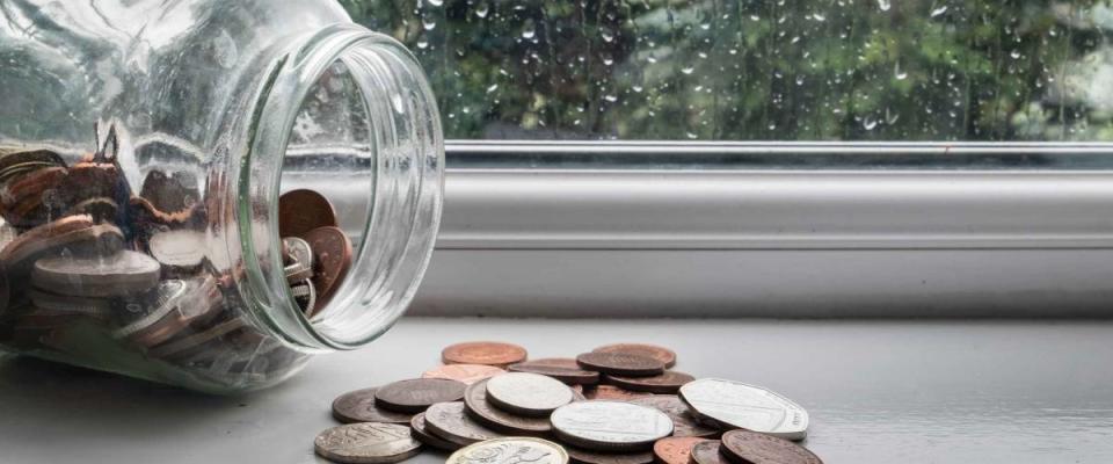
> distance camera the jar mouth at column 380, row 189
0.392 m or so.
> camera to the copper coin at column 417, row 393 distance pls
It's 0.371 m away.
> what depth is the large silver coin at column 746, row 407 at
Roughly 0.364 m.
> What depth would a depth sensor at the camera report for point column 147, row 277?
Roughly 0.336 m from the viewpoint.
